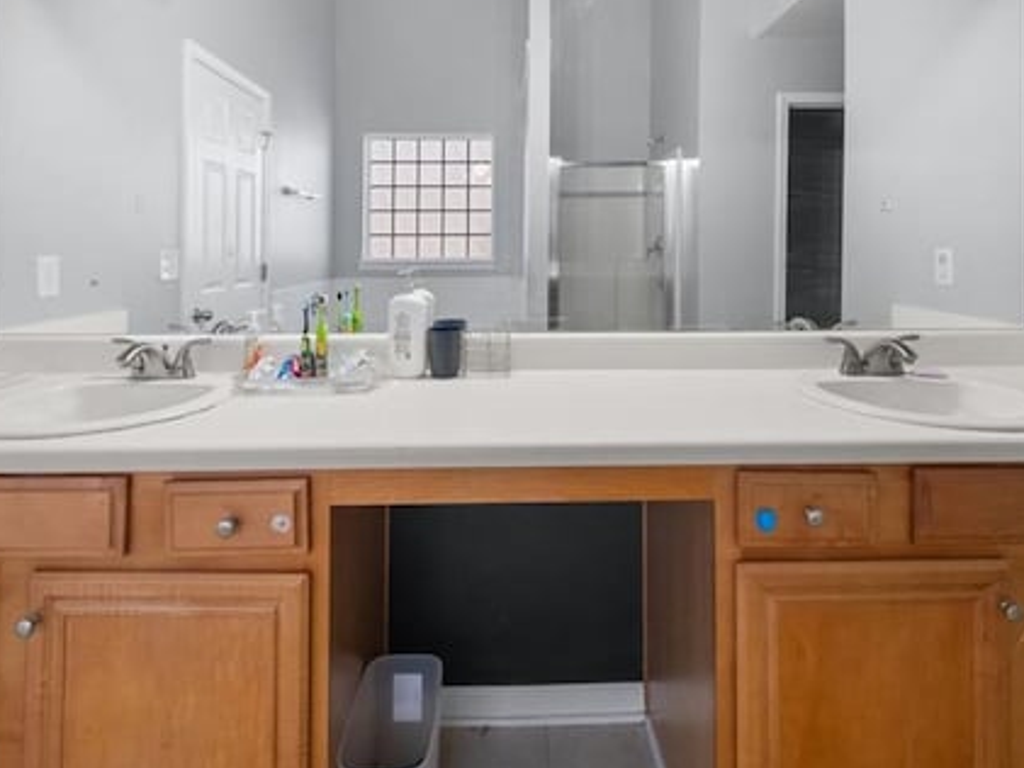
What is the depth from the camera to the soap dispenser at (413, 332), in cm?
155.7
